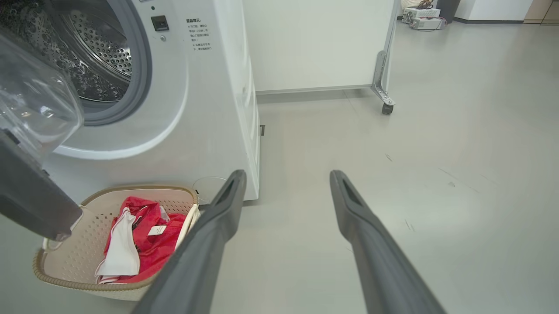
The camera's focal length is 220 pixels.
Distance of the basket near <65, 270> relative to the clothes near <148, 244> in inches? 6.4
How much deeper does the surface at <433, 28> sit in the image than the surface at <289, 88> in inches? 55.1
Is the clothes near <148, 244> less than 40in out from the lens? Yes
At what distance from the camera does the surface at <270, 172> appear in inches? 29.3
